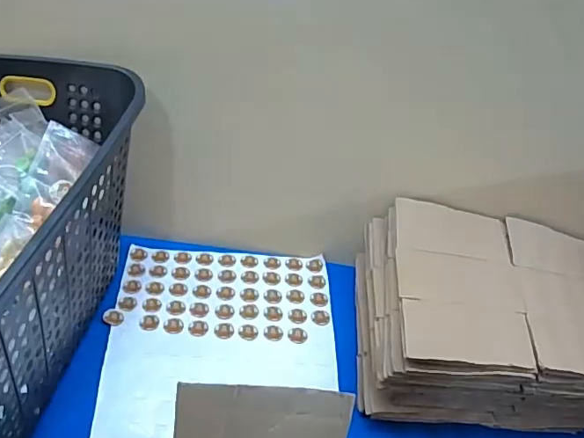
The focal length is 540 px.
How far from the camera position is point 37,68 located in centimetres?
71.6

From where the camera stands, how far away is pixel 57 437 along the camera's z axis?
639mm

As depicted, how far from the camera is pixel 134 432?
668 millimetres

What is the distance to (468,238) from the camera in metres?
0.840

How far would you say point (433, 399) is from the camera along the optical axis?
2.314 feet

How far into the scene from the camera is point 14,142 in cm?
62.7

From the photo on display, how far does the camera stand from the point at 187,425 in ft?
1.805

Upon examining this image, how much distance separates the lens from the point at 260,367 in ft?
2.570

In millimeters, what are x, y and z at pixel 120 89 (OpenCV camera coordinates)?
(-226, -181, 693)

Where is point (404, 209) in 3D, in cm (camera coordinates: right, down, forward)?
(18.1, -1.8, 85.8)

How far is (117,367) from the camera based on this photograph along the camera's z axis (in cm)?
74.0
